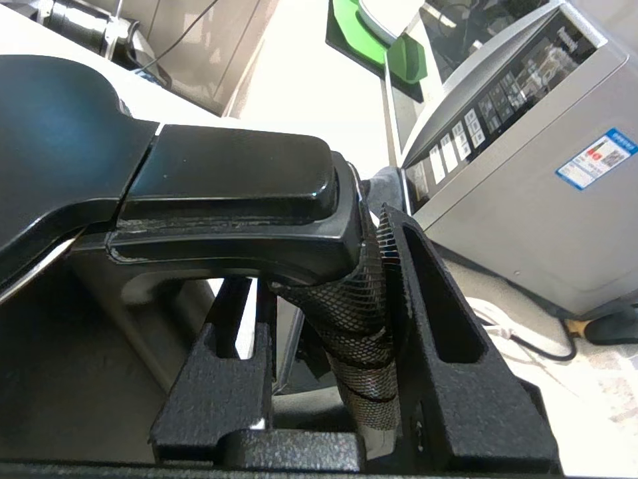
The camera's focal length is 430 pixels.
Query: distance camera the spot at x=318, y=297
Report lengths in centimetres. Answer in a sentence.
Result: The camera sees the spot at x=318, y=297 at a depth of 8.6 centimetres.
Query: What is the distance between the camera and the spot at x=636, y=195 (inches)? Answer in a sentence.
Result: From the viewpoint of this photo, the spot at x=636, y=195 is 19.4 inches away.
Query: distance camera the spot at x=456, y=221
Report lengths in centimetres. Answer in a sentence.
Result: Seen from the camera, the spot at x=456, y=221 lies at a depth of 53.5 centimetres.
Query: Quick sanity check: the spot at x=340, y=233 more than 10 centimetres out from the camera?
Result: Nope.
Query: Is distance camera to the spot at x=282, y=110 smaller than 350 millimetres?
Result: Nope.
